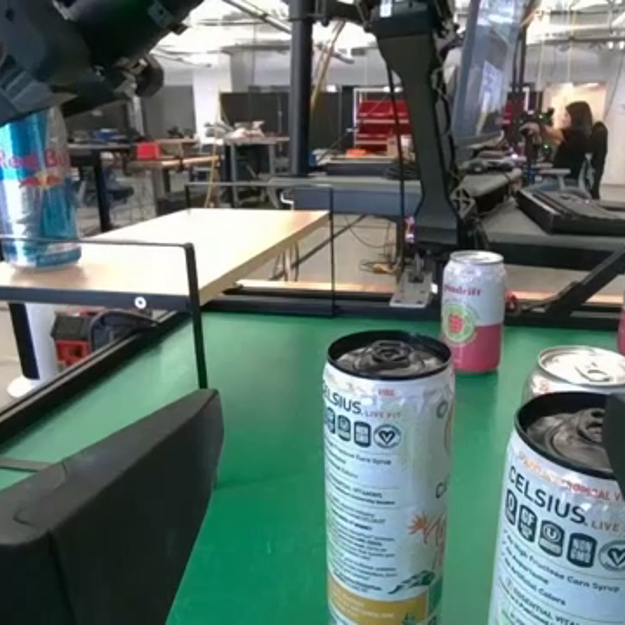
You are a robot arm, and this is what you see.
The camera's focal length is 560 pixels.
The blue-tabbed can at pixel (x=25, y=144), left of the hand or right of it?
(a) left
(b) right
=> a
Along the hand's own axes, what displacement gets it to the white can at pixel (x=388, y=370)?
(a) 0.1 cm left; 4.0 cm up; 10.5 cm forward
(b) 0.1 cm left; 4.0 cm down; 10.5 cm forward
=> b
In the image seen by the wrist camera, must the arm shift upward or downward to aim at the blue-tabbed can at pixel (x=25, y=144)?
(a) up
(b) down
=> a
